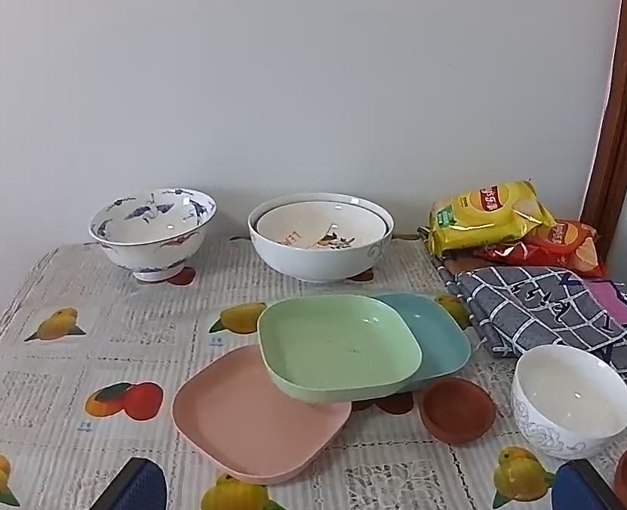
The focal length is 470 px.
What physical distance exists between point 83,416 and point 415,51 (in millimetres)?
649

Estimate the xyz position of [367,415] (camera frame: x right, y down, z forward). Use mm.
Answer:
(49, 148, 409)

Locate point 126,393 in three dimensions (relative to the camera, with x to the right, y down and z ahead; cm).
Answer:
(-19.2, 13.2, 42.7)

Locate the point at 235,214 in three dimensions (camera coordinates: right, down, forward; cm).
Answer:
(-12.6, -6.7, 73.8)

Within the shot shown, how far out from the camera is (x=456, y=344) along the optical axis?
47.1cm

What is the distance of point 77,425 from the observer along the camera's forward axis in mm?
384

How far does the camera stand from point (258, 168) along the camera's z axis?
28.01 inches

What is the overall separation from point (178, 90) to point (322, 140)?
0.765 ft

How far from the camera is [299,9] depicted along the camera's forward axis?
0.613 metres

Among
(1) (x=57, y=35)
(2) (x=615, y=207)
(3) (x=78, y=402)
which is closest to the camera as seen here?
(3) (x=78, y=402)

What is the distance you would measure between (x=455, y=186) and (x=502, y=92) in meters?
0.182

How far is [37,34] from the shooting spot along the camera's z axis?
0.570 meters

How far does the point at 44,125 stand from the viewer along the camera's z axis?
0.636m

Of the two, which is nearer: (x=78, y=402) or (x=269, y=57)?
(x=78, y=402)

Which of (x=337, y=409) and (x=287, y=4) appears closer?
(x=337, y=409)

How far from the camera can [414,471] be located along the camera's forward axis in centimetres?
35.1

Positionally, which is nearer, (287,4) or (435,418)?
(435,418)

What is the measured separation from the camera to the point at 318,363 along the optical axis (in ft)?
1.408

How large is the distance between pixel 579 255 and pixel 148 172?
2.151 feet

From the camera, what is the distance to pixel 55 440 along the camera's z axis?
1.198 ft

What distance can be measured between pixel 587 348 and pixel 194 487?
1.429ft

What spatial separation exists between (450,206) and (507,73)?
254mm

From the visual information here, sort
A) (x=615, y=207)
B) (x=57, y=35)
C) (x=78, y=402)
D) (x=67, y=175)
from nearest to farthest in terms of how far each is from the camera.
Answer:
(x=78, y=402) < (x=57, y=35) < (x=67, y=175) < (x=615, y=207)
